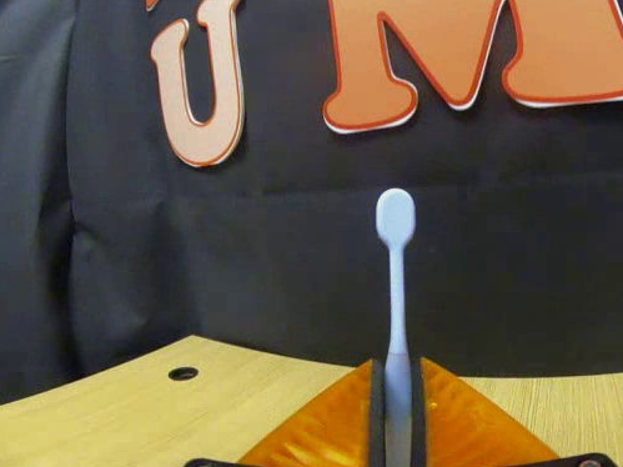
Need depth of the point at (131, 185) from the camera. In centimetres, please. Looks like 64.8 cm.
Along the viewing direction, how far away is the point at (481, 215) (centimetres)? About 40.7 cm from the camera.
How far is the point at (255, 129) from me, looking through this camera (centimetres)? It's 51.9 cm away.
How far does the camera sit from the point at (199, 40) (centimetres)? It's roughly 52.9 cm from the lens.
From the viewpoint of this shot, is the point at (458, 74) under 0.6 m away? yes
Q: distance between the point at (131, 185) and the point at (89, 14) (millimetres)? Looks like 452 mm.
